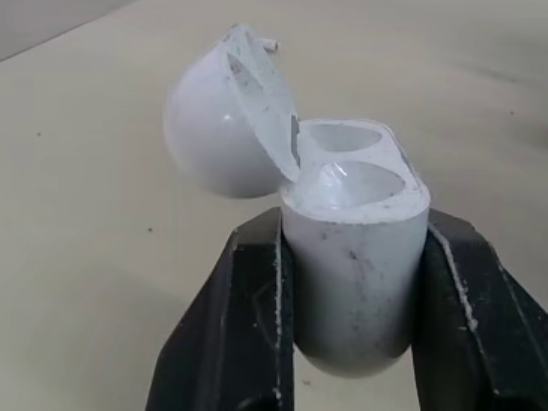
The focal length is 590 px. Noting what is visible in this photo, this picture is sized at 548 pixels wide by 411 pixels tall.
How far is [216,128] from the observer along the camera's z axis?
0.245 ft

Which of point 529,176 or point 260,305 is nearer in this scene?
point 260,305

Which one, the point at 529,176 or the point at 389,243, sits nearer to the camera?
the point at 389,243

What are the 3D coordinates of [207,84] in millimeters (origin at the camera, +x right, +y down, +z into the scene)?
(-8, -15, 75)

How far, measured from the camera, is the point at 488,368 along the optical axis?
0.201ft

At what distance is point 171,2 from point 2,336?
28.5cm

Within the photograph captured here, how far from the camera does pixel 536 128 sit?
298 millimetres

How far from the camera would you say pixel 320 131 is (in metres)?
0.097

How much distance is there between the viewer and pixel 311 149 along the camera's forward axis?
89mm

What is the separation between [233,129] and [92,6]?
340 mm

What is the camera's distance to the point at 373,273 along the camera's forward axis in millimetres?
75

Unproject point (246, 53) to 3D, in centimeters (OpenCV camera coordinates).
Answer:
(-0.4, -2.1, 8.3)

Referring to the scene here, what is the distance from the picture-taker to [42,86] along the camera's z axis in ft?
0.947

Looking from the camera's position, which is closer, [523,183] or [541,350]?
[541,350]

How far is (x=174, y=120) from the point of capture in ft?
0.251

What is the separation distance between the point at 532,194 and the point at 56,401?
0.200 meters
